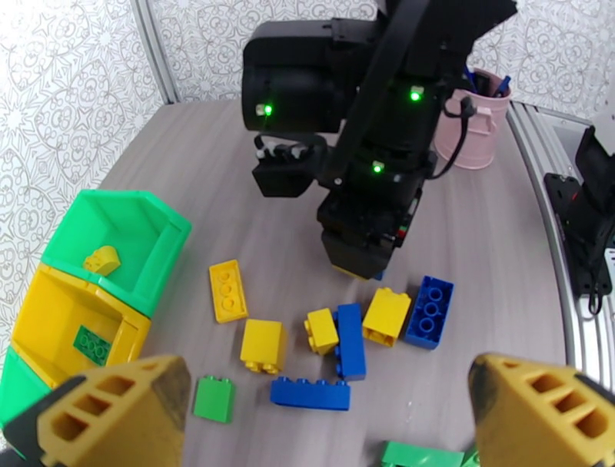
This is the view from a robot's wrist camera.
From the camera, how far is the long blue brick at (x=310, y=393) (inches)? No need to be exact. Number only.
9

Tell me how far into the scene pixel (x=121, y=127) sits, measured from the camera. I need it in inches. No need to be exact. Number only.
21

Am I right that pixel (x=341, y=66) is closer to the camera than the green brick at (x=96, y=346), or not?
yes

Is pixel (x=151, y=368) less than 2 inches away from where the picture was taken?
no

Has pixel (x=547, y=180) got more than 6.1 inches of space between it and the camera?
yes

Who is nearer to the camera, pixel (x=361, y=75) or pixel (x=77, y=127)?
pixel (x=361, y=75)

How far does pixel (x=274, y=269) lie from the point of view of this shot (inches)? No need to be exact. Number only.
13

